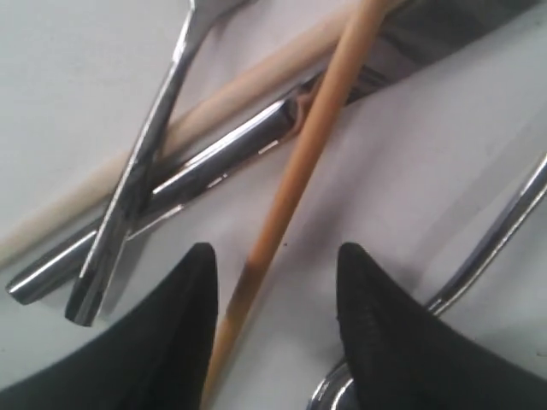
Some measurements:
> How far forward along the tool axis does the knife at pixel (x=205, y=172) sit relative to the gripper's fingertips, in centimeters? Number only.
2.4
> Relative to my fingertips, how far to the side is the knife at pixel (x=205, y=172), in centimeters?
left 2.0
> Camera frame question: should the TCP go up or down to point at the knife at pixel (x=205, y=172)?
up
